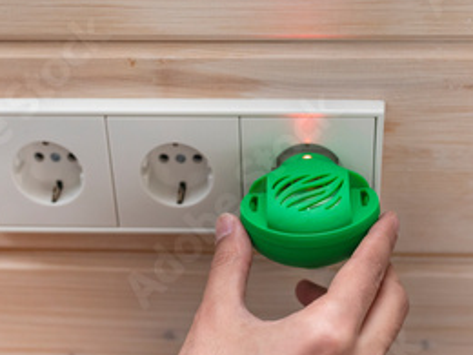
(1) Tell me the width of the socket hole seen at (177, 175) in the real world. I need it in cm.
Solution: Measured across, the socket hole seen at (177, 175) comes to 4.0 cm.
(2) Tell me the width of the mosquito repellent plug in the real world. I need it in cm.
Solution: Measured across, the mosquito repellent plug comes to 6.7 cm.
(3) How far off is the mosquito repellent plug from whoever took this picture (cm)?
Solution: The distance between the lens and the mosquito repellent plug is 63.3 cm.
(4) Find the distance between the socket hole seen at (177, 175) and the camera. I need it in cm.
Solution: From the lens, the socket hole seen at (177, 175) is about 71.1 cm away.
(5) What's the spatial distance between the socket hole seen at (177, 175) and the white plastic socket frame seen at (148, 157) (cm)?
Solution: As the crow flies, the socket hole seen at (177, 175) to the white plastic socket frame seen at (148, 157) is 2.0 cm.
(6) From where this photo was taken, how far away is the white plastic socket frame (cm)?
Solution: Along the camera's viewing axis, the white plastic socket frame is 70.2 cm out.
